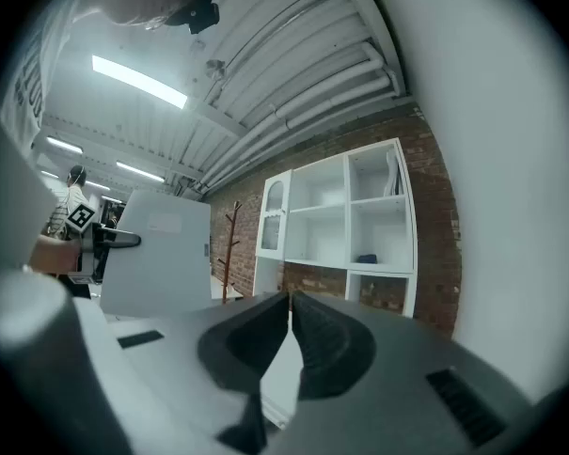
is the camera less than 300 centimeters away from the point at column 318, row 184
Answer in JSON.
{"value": true}
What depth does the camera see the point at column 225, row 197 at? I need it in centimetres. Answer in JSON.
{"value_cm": 260.1}
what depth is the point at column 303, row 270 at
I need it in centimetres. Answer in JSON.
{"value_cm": 112.6}
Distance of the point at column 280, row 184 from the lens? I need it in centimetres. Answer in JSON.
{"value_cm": 103.7}
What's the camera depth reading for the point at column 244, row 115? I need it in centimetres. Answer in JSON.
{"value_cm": 146.7}
